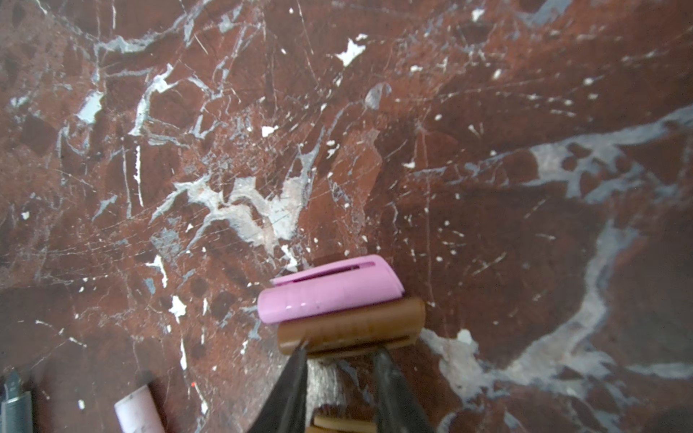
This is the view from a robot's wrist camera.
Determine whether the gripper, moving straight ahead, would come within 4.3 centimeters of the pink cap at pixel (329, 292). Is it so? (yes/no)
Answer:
Yes.
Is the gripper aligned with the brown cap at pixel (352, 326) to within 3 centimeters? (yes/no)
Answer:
Yes.
